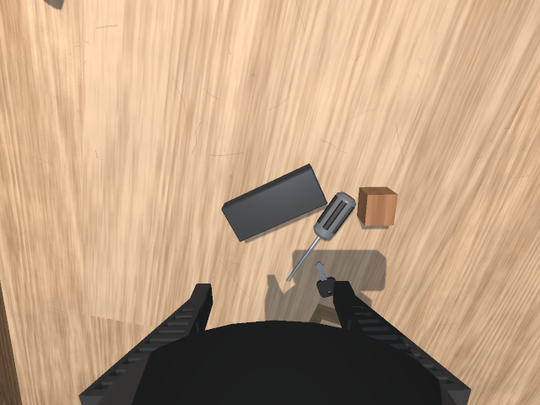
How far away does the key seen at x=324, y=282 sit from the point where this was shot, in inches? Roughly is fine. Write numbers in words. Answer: eleven inches
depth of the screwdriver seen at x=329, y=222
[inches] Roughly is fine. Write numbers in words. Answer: nine inches
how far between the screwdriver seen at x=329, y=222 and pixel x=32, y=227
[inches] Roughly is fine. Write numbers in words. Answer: eleven inches
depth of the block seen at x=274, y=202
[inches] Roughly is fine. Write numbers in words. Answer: nine inches
